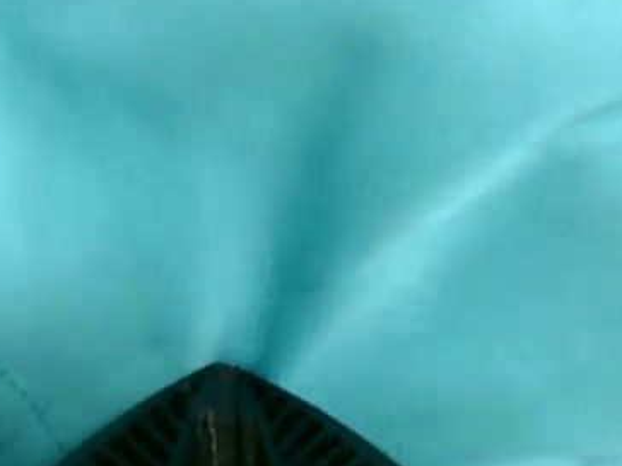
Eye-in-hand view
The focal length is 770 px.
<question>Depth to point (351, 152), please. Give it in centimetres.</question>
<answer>~11.4cm.</answer>
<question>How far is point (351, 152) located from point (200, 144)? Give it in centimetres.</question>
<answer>~2.2cm.</answer>
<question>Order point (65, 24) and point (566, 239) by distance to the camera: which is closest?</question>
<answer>Point (65, 24).</answer>
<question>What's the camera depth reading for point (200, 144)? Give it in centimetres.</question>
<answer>~11.1cm.</answer>
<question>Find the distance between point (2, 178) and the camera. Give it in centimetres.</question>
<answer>~10.7cm.</answer>
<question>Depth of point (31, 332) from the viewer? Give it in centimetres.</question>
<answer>~11.4cm.</answer>
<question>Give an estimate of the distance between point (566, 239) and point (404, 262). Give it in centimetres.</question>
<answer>~2.6cm.</answer>
